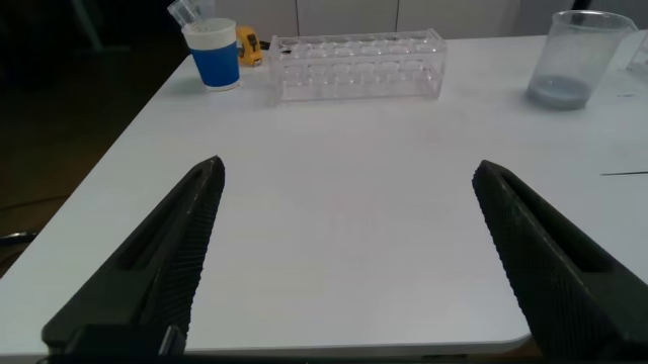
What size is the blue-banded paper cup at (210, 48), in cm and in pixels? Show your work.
True size ≈ 10.6 cm
Edge pixels: (208, 19), (213, 90)
Size in pixels = √((213 − 208)² + (90 − 19)²) = 71 px
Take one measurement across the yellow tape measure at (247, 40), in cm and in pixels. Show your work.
True size ≈ 6.9 cm
Edge pixels: (246, 25), (251, 65)
Size in pixels = √((251 − 246)² + (65 − 25)²) = 40 px
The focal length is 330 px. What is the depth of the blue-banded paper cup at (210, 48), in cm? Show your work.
Distance = focal length × true size ÷ size in pixels = 330 × 10.6 ÷ 71 = 49.3 cm
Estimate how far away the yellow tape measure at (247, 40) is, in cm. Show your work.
Distance = focal length × true size ÷ size in pixels = 330 × 6.9 ÷ 40 = 56.9 cm
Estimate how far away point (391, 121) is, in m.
0.419
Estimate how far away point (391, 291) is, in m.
0.239
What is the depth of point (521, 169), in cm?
33.7
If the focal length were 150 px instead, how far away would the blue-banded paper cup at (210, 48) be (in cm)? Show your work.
Distance = focal length × true size ÷ size in pixels = 150 × 10.6 ÷ 71 = 22.4 cm
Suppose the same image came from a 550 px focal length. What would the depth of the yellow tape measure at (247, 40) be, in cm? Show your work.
Distance = focal length × true size ÷ size in pixels = 550 × 6.9 ÷ 40 = 94.9 cm
